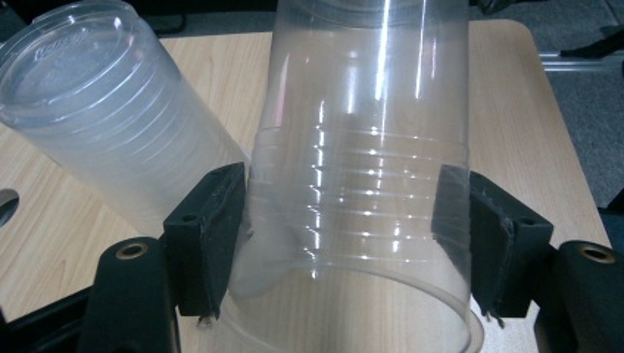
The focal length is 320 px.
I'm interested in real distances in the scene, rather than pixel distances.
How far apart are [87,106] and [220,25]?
150.3 centimetres

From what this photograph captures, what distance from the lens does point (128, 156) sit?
101mm

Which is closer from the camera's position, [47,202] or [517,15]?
[47,202]

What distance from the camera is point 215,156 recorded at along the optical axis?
0.132 metres

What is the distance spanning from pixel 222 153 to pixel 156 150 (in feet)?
0.112

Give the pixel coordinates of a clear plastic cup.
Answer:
[368, 168]

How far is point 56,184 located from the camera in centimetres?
31.0

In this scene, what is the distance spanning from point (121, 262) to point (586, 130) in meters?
0.993

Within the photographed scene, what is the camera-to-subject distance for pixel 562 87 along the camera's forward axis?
2.731 ft

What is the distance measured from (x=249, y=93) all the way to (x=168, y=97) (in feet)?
0.791

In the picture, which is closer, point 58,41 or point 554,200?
point 58,41

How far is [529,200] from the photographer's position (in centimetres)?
23.6

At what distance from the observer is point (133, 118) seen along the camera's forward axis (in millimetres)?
95

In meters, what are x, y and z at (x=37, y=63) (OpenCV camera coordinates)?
(-0.079, -0.032, 0.091)

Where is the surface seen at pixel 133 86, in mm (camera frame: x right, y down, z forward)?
(-52, -26, 92)

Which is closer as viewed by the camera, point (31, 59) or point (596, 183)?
point (31, 59)

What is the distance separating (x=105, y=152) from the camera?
96mm

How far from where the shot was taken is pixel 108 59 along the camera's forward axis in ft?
0.289
